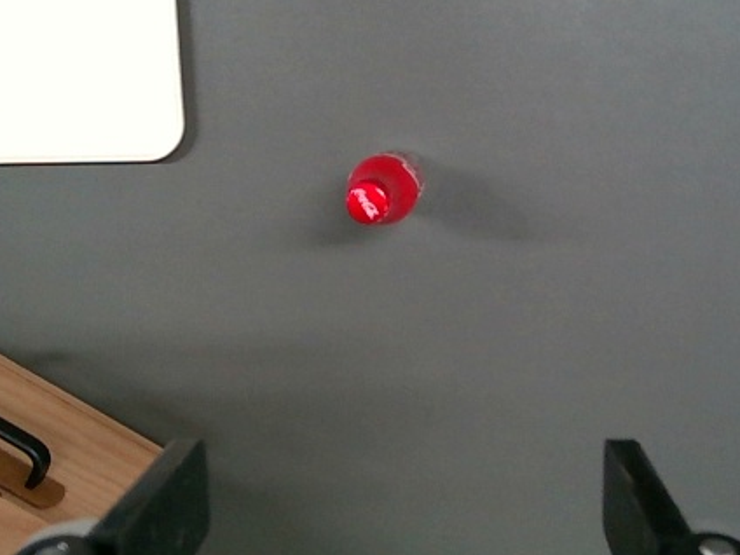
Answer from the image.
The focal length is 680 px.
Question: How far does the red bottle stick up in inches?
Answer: About 6.3 in

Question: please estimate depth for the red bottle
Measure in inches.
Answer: About 18.4 in

